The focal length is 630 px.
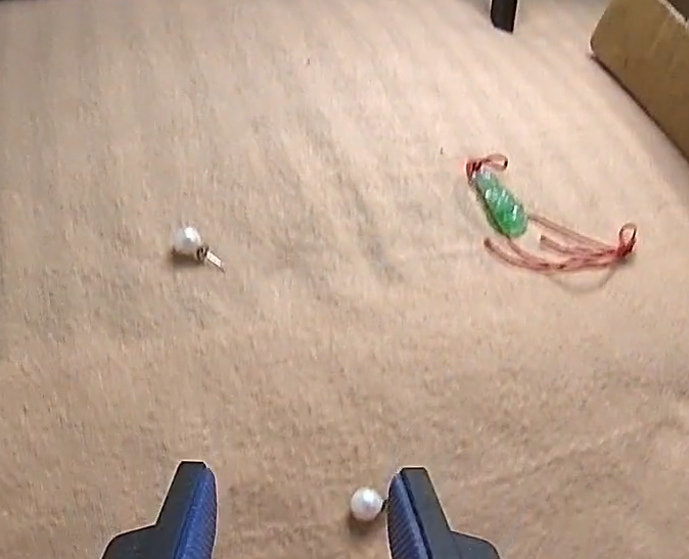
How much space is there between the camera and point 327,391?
0.599 ft

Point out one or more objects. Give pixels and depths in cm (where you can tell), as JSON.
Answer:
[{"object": "small white pearl earring", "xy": [366, 505], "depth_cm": 16.2}, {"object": "red cord", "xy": [584, 262]}]

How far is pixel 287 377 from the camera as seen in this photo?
0.600 feet

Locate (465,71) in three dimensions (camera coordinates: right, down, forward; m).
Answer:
(0.061, -0.103, 0.297)

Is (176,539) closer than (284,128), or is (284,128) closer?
(176,539)

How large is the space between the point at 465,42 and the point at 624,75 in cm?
9.5

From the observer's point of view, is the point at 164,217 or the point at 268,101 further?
the point at 268,101

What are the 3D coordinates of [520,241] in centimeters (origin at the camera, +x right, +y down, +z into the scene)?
(6.7, -1.5, 23.5)

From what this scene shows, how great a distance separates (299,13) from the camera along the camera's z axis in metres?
0.299

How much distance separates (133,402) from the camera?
16.8cm

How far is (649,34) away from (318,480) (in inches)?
11.01

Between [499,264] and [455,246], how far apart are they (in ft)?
0.057

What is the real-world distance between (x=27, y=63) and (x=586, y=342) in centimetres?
25.6

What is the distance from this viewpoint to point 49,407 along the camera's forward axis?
6.34 inches

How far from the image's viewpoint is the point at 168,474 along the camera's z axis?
0.520 feet

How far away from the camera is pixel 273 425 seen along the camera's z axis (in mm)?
173

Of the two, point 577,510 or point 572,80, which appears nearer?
point 577,510

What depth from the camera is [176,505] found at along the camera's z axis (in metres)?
0.099
